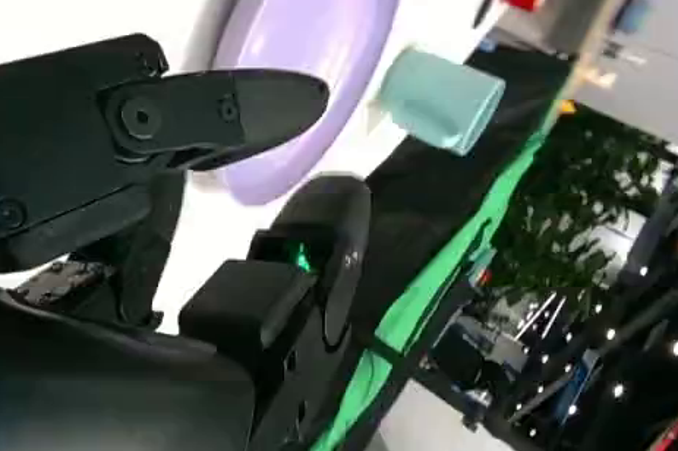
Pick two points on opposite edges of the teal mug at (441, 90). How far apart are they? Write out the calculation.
Actual size: about 7.9 cm
Endpoints: (422, 141), (452, 62)
Size in pixels = sqrt((452 - 422)^2 + (141 - 62)^2) = 85 px
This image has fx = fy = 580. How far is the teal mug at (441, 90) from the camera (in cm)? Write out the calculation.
Depth = focal length * actual size / size in pixels = 580 * 7.9 / 85 = 53.9 cm
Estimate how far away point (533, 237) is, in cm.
407.2
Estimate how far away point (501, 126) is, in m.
1.058
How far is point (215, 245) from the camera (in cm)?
44.8
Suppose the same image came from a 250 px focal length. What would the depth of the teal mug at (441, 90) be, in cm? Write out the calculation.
Depth = focal length * actual size / size in pixels = 250 * 7.9 / 85 = 23.2 cm
